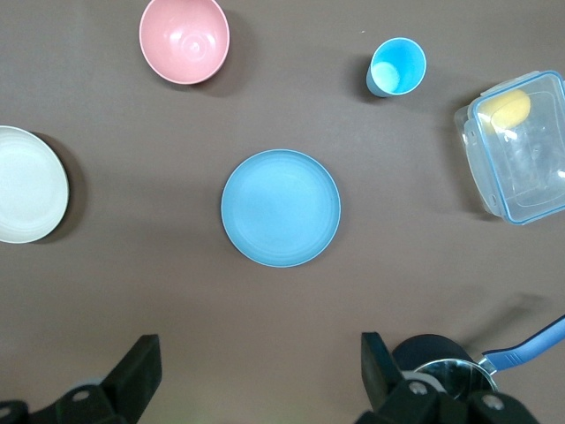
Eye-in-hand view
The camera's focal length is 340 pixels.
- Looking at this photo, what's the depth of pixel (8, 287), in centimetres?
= 62.6
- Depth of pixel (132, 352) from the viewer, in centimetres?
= 13.0
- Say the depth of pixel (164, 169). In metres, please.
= 0.589
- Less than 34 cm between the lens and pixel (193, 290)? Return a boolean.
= false
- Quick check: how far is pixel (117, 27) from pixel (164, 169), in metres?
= 0.241
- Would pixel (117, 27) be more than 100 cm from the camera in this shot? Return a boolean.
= false
